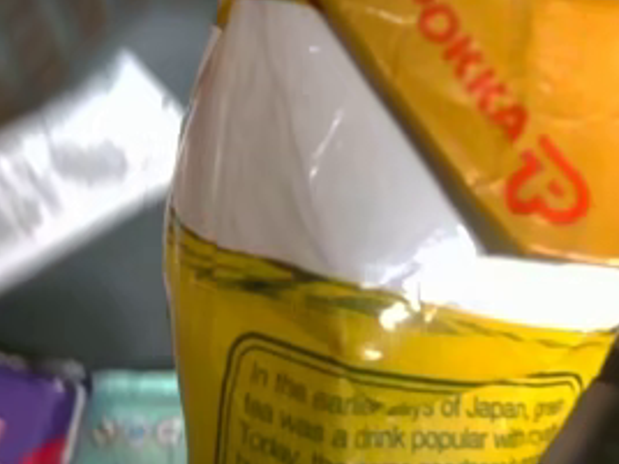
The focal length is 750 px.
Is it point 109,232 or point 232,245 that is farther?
point 109,232

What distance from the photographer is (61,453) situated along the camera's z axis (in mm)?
314

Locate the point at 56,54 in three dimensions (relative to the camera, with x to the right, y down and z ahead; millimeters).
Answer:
(-125, -88, 370)

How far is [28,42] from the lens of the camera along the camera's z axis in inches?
13.67

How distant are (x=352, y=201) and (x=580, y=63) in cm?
2.0

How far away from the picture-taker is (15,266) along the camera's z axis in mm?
343

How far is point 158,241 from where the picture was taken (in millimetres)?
405

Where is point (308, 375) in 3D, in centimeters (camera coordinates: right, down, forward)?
(0.0, 1.0, 5.4)

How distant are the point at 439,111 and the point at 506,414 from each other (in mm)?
24

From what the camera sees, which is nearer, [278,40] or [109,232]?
[278,40]

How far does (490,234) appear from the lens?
0.177ft

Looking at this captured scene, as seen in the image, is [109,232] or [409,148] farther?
[109,232]

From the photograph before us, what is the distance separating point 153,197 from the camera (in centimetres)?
40.6

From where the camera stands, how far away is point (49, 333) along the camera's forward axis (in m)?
0.39

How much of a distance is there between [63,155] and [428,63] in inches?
13.70

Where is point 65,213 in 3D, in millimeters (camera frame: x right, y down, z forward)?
(-119, -9, 365)

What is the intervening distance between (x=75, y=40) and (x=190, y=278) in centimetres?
34.8

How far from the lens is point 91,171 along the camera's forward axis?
0.38m

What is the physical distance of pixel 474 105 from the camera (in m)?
0.06

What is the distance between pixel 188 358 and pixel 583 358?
1.25 inches
